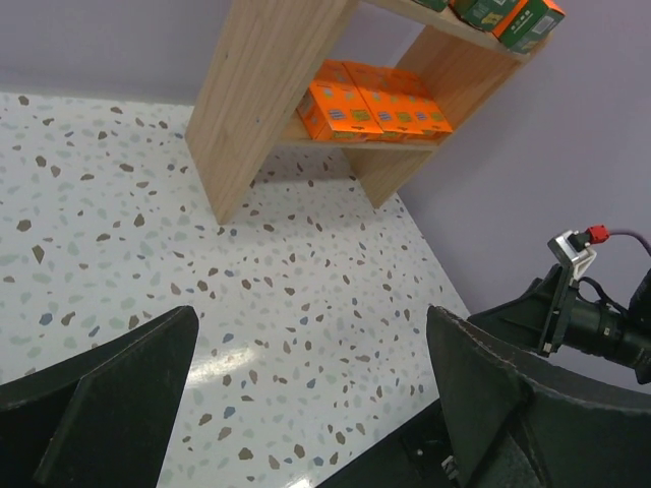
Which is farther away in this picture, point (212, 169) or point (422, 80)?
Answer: point (422, 80)
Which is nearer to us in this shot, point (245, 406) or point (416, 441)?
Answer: point (245, 406)
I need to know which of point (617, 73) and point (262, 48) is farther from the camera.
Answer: point (617, 73)
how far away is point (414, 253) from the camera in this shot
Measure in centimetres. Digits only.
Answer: 90.9
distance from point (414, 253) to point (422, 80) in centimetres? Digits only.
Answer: 36.7
